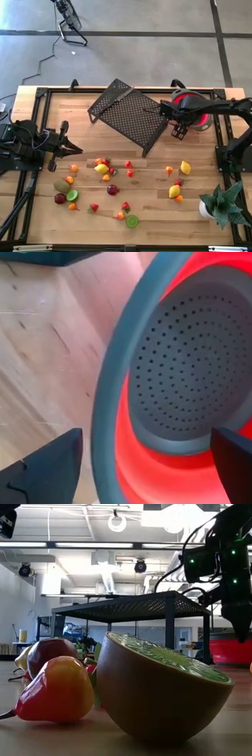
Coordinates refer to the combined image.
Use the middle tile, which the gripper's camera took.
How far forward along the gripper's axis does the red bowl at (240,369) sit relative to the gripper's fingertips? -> 9.3 centimetres
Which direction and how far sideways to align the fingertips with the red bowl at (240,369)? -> 7.5 centimetres to the right
